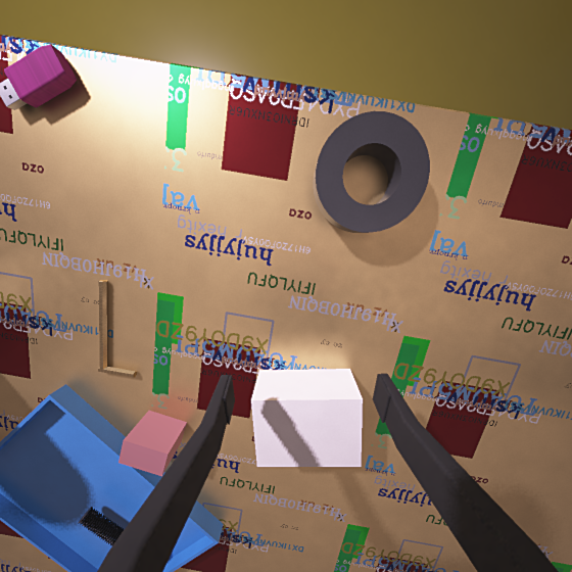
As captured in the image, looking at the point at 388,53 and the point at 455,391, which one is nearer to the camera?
the point at 455,391

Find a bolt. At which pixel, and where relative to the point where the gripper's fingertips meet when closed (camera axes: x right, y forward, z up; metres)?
(101, 526), offset (-0.166, 0.074, -0.150)

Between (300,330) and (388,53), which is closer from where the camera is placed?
(300,330)

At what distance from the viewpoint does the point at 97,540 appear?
218 mm

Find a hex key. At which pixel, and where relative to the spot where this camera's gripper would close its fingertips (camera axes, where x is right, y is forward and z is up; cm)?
[104,336], offset (-14.6, 5.2, 1.5)

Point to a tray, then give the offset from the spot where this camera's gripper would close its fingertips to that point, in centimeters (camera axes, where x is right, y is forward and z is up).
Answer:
(79, 479), offset (-19.2, 8.2, -11.7)

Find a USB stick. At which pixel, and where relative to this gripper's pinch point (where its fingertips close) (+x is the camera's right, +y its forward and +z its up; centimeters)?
(37, 78), offset (-15.4, 1.3, 17.4)

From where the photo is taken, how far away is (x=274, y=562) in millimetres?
218

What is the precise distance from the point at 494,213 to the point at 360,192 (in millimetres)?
87

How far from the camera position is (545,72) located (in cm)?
86.8

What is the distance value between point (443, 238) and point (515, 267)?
52 millimetres

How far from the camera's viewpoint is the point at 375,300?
16.2 centimetres

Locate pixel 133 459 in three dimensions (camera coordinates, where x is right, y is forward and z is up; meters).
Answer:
(-0.108, 0.164, -0.123)

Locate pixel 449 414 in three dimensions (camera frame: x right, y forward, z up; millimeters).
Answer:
(126, 178, -99)

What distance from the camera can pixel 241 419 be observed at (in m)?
0.19

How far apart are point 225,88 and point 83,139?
3.85 inches

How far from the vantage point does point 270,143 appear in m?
0.14

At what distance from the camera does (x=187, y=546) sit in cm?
21.5

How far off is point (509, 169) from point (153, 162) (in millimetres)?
223

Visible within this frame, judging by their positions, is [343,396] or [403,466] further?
[403,466]

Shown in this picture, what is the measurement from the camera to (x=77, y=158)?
0.498 feet

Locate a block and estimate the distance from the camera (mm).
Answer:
[307,418], 145 mm
